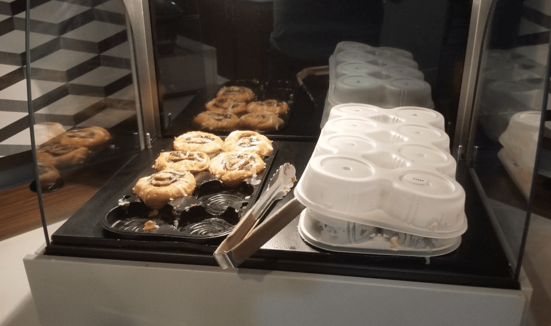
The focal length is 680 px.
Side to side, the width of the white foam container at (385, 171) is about 21.0 cm.
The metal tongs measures 4.8 cm across.
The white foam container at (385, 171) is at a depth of 90.9 cm.
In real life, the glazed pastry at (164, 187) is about 9.4 cm long.
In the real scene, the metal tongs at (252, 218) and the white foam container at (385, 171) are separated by 19.4 cm, point to point.
